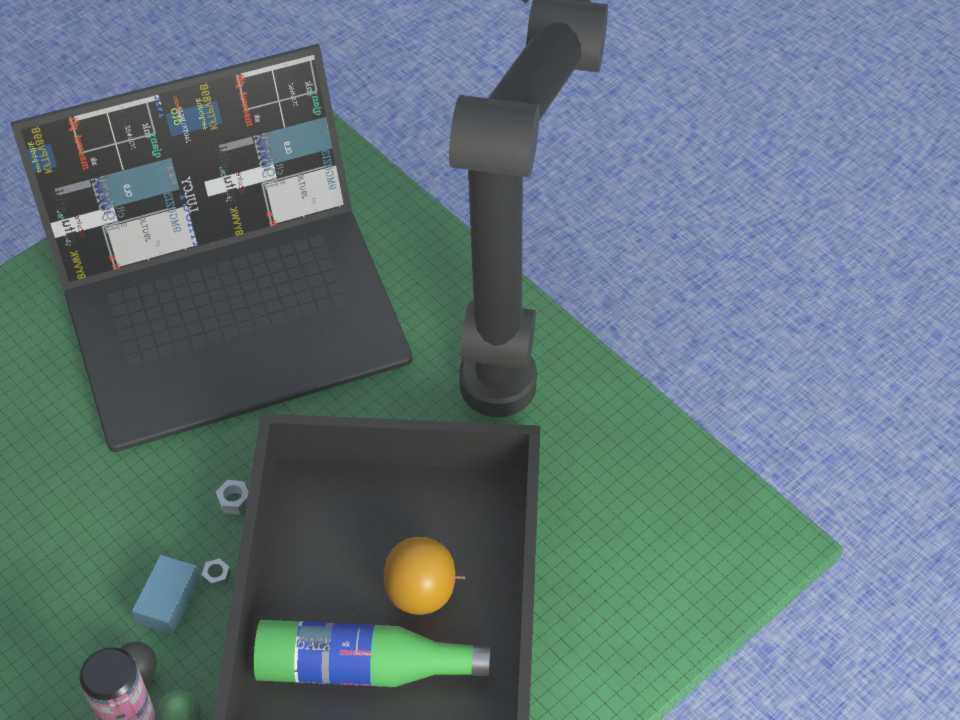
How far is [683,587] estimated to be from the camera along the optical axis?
5.689ft

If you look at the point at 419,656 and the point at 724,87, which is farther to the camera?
the point at 724,87

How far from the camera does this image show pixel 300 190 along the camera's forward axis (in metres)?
1.983

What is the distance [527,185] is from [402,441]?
1217 mm

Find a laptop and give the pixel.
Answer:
[209, 246]

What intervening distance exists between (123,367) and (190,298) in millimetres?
119

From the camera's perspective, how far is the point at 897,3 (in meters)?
3.188

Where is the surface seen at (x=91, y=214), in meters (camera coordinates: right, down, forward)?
(-0.449, -0.168, 1.911)

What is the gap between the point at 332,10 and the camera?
10.434 ft

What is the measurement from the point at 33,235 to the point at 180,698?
1.435 metres

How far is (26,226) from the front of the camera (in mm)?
2868

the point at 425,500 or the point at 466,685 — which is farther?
the point at 425,500

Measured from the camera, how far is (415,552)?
1667mm

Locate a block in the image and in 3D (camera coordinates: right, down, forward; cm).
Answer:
(166,594), at (-32.2, 24.1, 169.7)

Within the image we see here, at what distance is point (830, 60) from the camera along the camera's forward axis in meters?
3.098

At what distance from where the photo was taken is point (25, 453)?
1832 mm

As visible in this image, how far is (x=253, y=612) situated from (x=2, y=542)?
290 mm

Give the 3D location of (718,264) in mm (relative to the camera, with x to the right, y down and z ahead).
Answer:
(406, -163, 2815)

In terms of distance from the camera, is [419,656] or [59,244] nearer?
[419,656]
